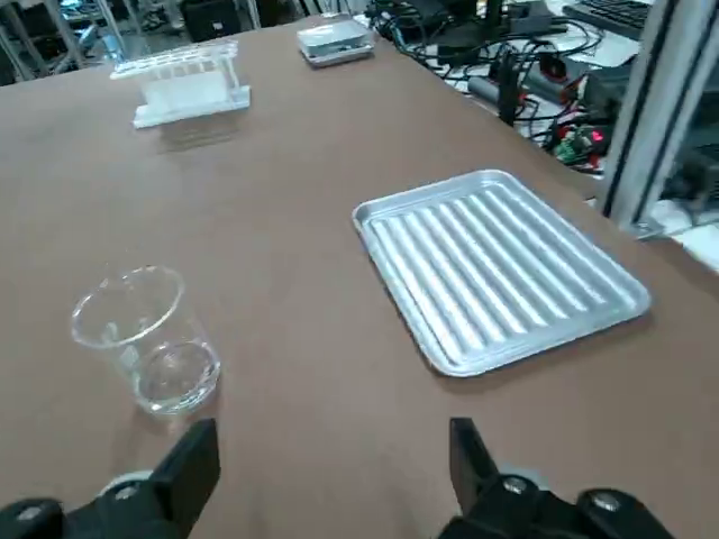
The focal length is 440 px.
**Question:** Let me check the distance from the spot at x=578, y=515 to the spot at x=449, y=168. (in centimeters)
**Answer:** 51.9 cm.

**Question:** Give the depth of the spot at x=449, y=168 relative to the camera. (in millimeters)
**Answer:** 573 mm.

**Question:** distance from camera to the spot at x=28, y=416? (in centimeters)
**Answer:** 36.4 cm.

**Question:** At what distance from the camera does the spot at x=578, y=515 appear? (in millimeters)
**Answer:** 95 mm.

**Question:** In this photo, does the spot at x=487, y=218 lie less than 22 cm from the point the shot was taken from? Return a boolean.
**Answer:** False

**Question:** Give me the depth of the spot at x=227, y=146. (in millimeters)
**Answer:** 713 mm.

